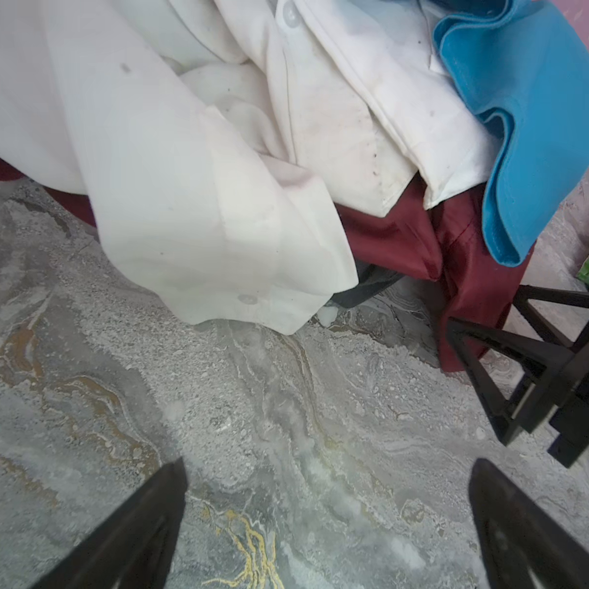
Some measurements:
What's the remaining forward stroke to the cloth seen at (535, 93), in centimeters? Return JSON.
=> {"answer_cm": 16.0}
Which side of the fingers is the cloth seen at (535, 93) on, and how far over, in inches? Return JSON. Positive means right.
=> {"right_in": 4.9}
